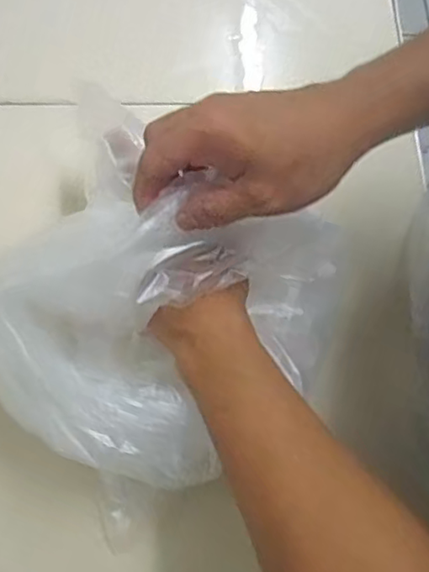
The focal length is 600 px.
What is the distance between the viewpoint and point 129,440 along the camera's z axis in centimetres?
39.8

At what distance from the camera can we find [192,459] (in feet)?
1.348

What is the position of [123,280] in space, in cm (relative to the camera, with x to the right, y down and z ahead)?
(-5.7, -0.6, 36.3)

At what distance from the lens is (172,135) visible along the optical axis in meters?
0.345

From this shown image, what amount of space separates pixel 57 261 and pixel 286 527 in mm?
192

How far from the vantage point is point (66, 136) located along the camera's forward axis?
19.69 inches

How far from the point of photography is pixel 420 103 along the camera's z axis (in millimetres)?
325

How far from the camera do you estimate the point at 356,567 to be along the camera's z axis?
306 millimetres

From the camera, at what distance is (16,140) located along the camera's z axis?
51.3cm

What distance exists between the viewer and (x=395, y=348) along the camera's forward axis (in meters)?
0.517

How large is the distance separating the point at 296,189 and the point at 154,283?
0.335ft

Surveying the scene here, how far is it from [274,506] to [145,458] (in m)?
0.106

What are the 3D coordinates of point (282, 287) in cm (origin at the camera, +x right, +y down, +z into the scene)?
(5.0, -0.3, 48.2)

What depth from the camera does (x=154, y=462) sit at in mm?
405

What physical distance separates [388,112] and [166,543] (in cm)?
43.4

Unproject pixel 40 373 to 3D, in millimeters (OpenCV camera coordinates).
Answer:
(-114, 54, 390)

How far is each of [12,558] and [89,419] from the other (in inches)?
8.78

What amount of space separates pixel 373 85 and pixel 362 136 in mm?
28
